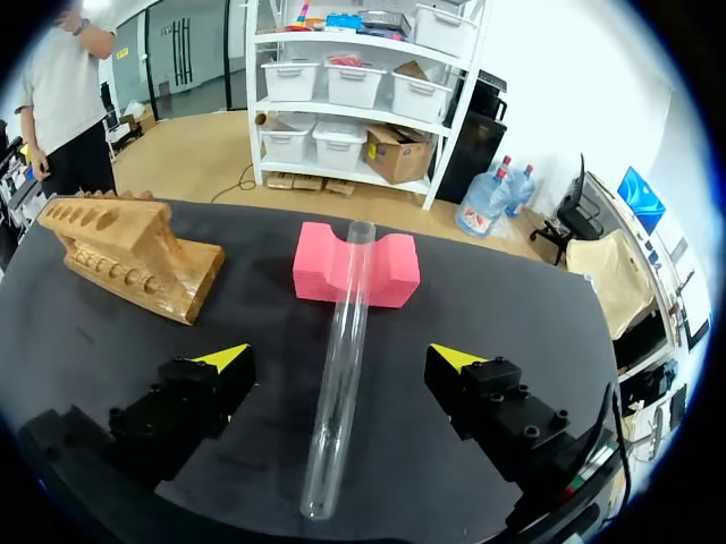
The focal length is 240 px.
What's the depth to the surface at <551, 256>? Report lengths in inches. 57 inches
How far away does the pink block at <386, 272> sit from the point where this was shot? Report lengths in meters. 0.15 meters
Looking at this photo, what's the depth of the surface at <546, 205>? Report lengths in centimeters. 174 centimeters
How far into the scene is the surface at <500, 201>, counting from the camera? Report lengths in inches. 46 inches
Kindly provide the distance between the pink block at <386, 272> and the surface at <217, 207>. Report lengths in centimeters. 19 centimeters
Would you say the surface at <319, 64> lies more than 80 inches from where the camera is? no
